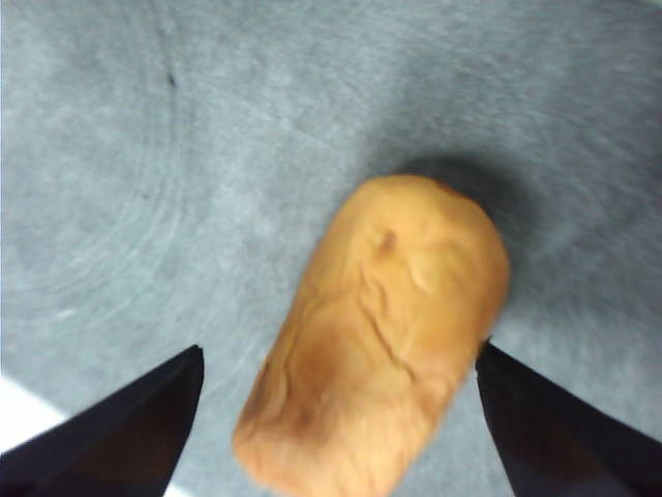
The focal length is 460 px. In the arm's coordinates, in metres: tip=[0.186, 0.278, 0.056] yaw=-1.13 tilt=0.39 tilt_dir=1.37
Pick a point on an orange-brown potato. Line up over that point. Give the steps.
Orange-brown potato: at (400, 294)
Where the gripper would land: (343, 359)
Gap right in the image ≈ 0.017 m
Gap up in the image ≈ 0.022 m
Image right, in the arm's axes = (cos(yaw), sin(yaw)) = (cos(-1.13), sin(-1.13)) = (0.427, -0.904)
Image up, in the arm's axes = (-sin(yaw), cos(yaw)) = (0.904, 0.427)
Move = gap right × image right + gap up × image up = 0.017 × (0.427, -0.904) + 0.022 × (0.904, 0.427) = (0.027, -0.006) m
Goal = tip + move = (0.186, 0.278) + (0.027, -0.006) = (0.213, 0.272) m
Distance to move = √(0.027² + (-0.006)²) = 0.028 m
Already lined up (within 0.02 m)? 0.028 ≥ 0.02, so no
